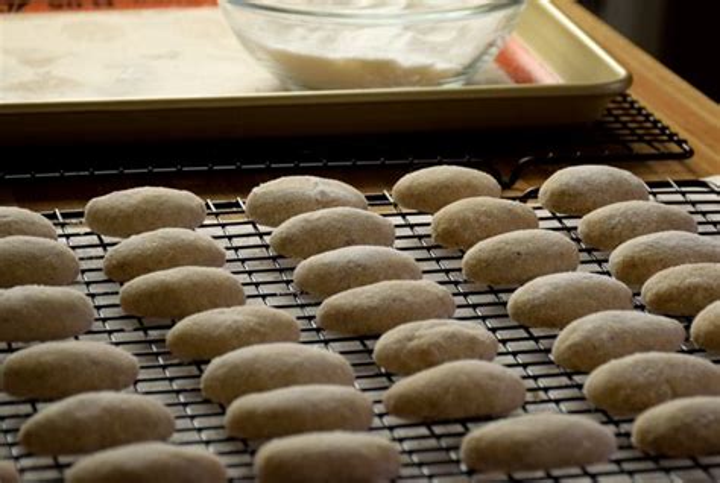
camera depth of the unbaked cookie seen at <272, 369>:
102.2 centimetres.
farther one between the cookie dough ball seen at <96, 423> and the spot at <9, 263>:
The spot at <9, 263>.
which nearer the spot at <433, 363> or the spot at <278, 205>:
The spot at <433, 363>.
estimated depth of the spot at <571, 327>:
107.5 centimetres.
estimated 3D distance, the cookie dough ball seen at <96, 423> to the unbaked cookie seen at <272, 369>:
8.4 centimetres.
